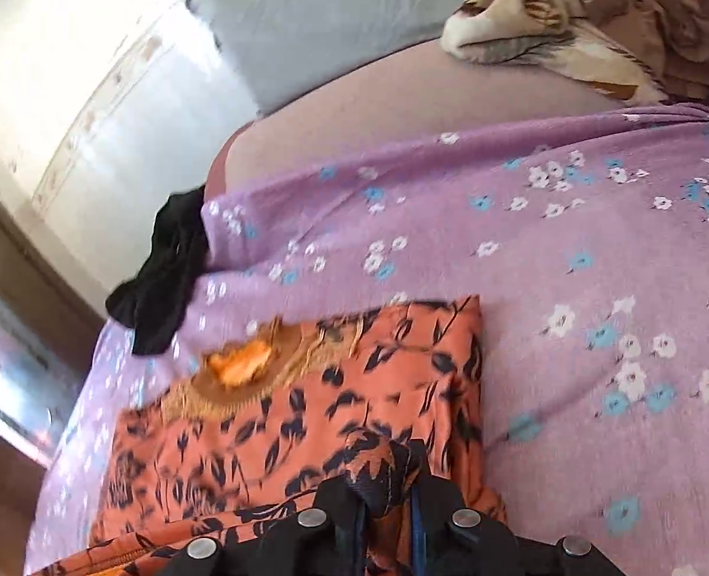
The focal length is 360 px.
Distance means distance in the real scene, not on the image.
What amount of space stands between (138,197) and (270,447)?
1.134m

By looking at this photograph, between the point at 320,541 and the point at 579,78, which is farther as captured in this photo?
the point at 579,78

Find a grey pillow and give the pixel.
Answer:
(331,3)

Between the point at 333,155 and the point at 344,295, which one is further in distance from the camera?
the point at 333,155

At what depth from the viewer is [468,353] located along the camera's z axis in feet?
0.776

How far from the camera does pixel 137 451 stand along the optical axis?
341mm

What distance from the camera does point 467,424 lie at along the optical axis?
19.3 centimetres

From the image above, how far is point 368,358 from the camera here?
287 mm

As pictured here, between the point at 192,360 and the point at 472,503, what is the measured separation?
43.5 cm

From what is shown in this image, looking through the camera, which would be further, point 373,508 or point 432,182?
point 432,182

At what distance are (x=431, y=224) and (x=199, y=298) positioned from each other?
16.12 inches

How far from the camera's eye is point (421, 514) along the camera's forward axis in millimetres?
71

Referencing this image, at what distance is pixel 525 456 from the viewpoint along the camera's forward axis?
0.180m

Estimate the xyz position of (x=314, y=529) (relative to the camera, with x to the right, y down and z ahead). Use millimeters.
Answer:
(-10, 53, 66)

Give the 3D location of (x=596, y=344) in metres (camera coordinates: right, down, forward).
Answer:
(0.164, 0.032, 0.204)

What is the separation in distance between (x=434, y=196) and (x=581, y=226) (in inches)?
7.39

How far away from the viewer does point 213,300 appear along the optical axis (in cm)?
55.6

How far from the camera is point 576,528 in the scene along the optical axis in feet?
0.430
